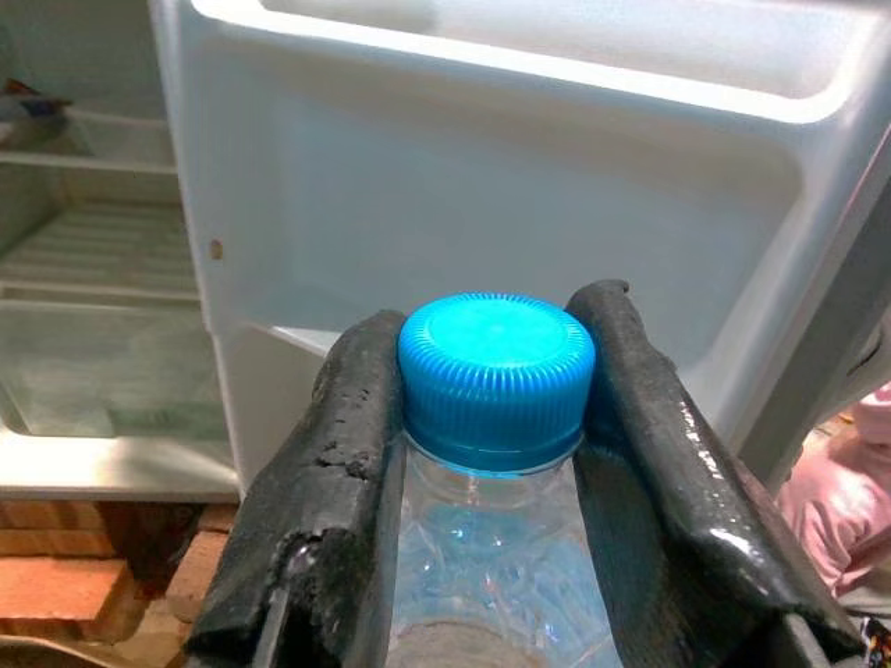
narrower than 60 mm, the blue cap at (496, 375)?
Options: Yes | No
Yes
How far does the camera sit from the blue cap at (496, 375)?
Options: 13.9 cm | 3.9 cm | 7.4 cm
7.4 cm
